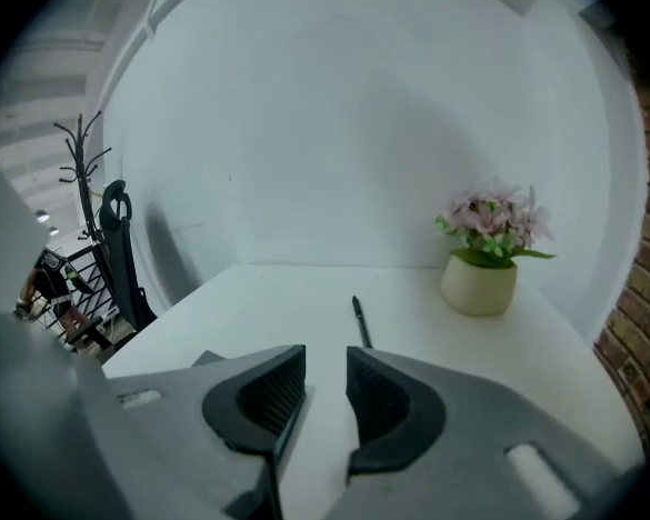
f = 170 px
So how far away from us is the point at (188,182) in this picture?

Depth: 0.468 m.

How far is the point at (235,259) beyond the point at (409,288) as seen from the camera?

Something like 0.220 m.

From the camera, how far is the point at (481,279)?

0.191 m, roughly.

Relative to the camera, is the point at (368,392) farther off than the point at (393,351)? Yes or no?

no

What is the distance between the point at (368,392) and the point at (188,182), measured point to point?

Around 0.727 m, point to point.

distance from camera to the point at (356,380)?

Estimated at 0.086 m.

how far apart the point at (356,380) and the point at (481,279)

0.238 m

